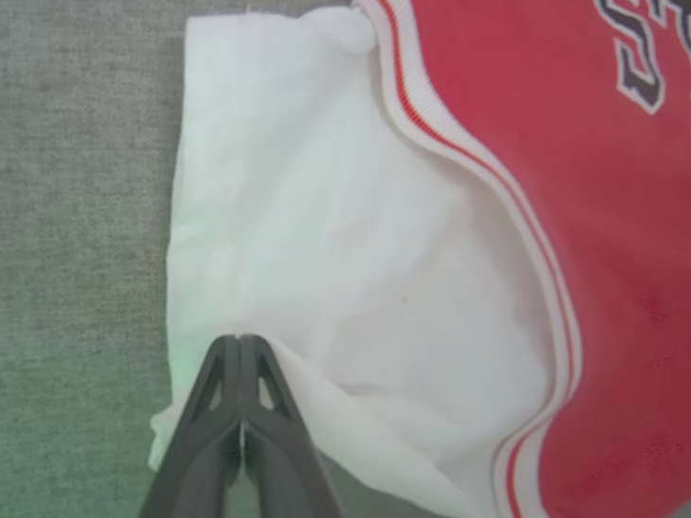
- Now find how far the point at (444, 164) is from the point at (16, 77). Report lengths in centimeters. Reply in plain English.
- About 12.8 cm.
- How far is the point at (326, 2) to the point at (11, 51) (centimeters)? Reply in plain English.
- 9.5 cm
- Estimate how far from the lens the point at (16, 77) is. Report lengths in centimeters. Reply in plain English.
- It's 10.7 cm away.
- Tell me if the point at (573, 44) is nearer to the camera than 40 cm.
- yes
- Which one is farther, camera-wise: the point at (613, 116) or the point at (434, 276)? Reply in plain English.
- It would be the point at (613, 116).
